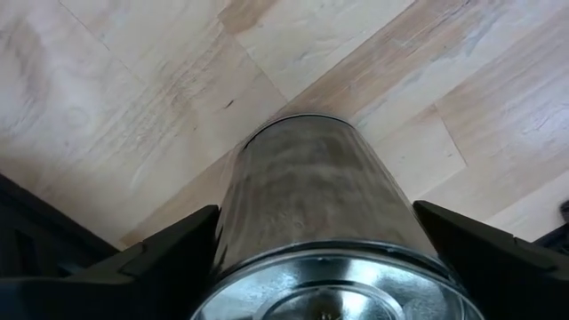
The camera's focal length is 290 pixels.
Weighing point <194, 120> against the silver candle stick holder at <316, 196> for camera distance, the nearer is the silver candle stick holder at <316, 196>.
Weighing point <148, 287> against point <538, 220> for camera distance, the nearer is point <148, 287>.
Weighing point <36, 108> against point <198, 230> for camera distance, the nearer is point <198, 230>.
The distance from the camera to point <387, 35> comes out to thirteen centimetres.
